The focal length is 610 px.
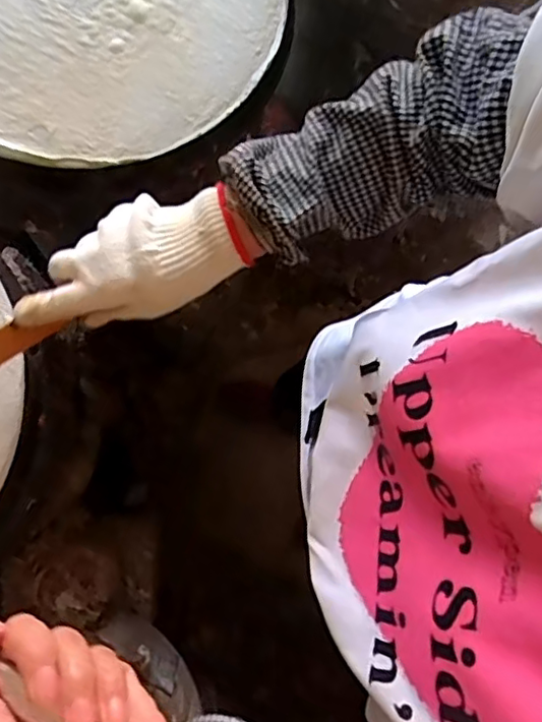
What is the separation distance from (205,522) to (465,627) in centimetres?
112.1

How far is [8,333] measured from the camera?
45.8 cm

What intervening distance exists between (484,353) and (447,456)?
0.173 feet

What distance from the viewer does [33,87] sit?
0.53m

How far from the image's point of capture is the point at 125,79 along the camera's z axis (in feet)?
1.78

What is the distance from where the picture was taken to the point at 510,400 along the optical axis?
0.29 meters

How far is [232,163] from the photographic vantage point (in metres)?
0.39

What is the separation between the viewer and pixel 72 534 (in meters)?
0.88

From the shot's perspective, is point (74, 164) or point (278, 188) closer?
point (278, 188)

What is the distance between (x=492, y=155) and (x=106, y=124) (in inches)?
13.64

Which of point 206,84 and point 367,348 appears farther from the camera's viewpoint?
point 206,84

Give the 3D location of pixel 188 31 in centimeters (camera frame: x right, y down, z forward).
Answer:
(-7.9, -31.7, 55.8)

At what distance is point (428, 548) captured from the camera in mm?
342

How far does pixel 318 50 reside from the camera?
0.86 m

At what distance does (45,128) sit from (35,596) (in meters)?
0.57

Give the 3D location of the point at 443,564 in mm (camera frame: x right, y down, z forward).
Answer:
(86, 101, 328)

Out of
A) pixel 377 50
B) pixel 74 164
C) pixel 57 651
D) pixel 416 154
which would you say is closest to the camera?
pixel 57 651

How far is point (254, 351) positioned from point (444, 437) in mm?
1188

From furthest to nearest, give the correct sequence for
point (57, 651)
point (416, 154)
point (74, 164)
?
1. point (74, 164)
2. point (416, 154)
3. point (57, 651)

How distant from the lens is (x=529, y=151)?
312mm

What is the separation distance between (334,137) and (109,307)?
0.635 ft

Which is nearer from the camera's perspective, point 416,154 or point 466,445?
point 466,445

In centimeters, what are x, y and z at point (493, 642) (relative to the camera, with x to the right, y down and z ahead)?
(9.5, 12.0, 28.7)
